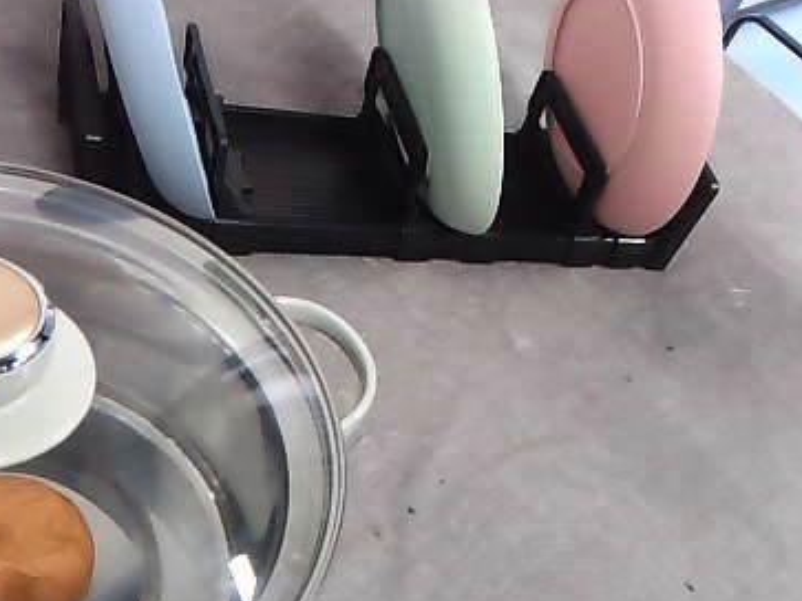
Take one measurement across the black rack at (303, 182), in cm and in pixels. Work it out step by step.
True size ≈ 11.6 cm
Edge pixels: (365, 255), (394, 68)
Size in the image = √((394 - 365)² + (255 - 68)²) = 189 px
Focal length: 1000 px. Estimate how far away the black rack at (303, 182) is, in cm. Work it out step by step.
Depth = focal length · true size / size in the image = 1000 · 11.6 / 189 = 61.4 cm
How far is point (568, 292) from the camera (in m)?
0.692
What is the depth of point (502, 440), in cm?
58.6
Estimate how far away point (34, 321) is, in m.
0.285
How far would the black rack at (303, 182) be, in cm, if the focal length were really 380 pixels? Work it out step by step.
Depth = focal length · true size / size in the image = 380 · 11.6 / 189 = 23.3 cm
